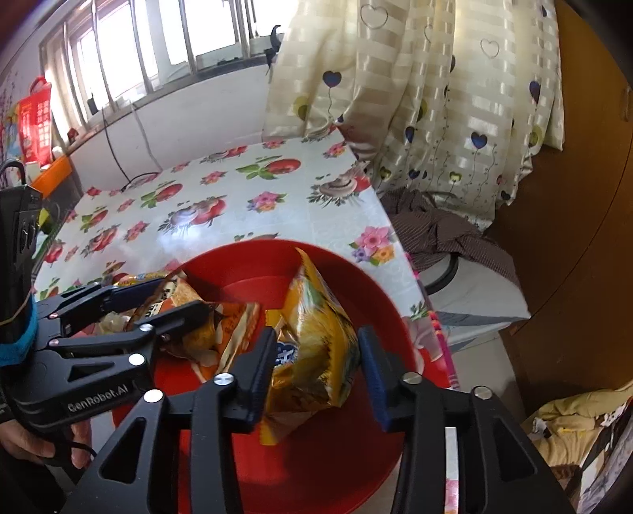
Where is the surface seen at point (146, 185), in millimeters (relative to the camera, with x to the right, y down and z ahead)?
(-418, -208, 471)

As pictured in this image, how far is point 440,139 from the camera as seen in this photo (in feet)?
1.749

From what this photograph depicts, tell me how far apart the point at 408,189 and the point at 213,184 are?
0.514 m

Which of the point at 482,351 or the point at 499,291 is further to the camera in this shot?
the point at 482,351

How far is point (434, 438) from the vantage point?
0.155ft

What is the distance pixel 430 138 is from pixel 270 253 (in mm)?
560

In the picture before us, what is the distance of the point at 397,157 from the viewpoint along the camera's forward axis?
0.539 m

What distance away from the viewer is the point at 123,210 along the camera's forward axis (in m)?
0.407

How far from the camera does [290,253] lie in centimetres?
20.0

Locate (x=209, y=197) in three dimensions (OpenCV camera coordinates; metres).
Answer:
(-0.179, -0.120, 0.370)

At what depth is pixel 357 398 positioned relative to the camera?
148 mm

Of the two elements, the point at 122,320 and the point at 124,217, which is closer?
the point at 122,320

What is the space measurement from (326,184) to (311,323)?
284mm

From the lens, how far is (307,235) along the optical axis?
279 millimetres

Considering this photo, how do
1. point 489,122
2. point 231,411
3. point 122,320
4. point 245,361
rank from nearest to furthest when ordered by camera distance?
point 231,411 < point 245,361 < point 122,320 < point 489,122

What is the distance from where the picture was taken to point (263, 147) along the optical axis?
1.628 ft

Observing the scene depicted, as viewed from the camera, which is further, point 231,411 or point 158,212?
point 158,212

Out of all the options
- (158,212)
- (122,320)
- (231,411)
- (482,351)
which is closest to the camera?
(231,411)

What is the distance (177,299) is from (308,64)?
0.499 m

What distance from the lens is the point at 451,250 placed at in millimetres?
522

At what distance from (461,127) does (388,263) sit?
53.6 cm

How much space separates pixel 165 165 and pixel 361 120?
54.1 centimetres

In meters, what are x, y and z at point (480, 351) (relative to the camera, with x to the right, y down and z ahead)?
(0.664, 0.331, 0.779)
